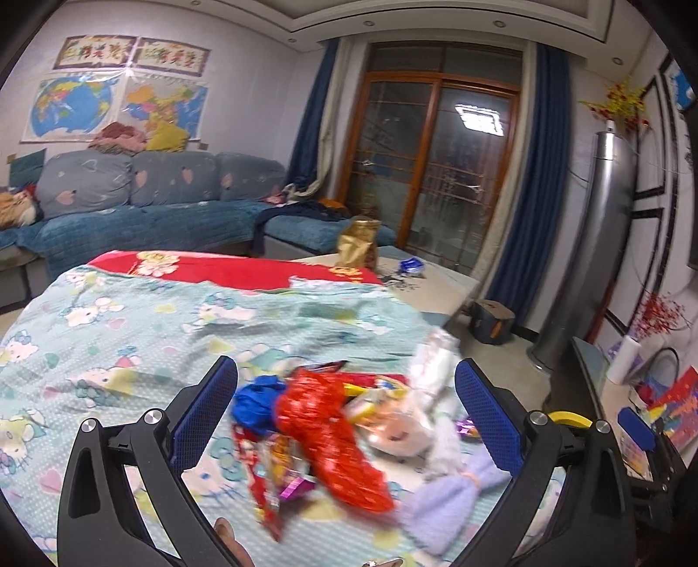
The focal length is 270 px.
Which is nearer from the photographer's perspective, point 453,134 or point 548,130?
point 548,130

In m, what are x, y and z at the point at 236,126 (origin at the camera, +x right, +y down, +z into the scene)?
(-1.295, -1.871, 2.533)

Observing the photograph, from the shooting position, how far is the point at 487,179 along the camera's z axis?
2.072m

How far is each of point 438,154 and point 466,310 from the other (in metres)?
1.495

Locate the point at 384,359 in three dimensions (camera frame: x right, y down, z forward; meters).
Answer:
(0.055, 0.106, 0.379)

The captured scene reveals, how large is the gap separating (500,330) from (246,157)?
2990 mm

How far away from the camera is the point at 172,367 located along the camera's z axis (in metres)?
0.247

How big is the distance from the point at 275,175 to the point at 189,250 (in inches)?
65.87

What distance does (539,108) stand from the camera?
1.337 m

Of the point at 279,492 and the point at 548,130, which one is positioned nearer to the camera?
the point at 279,492

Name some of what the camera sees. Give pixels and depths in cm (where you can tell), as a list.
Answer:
- white foam net [432,371]
- blue wrapper [255,401]: 23.2 cm
- red foil wrapper [332,432]: 19.6 cm

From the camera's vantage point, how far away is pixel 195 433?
6.5 centimetres

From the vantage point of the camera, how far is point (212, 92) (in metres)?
2.073

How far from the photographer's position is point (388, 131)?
241.9 centimetres

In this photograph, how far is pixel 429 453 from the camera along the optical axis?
204 mm

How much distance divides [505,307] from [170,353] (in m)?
2.147

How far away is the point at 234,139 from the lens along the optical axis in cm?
259.8
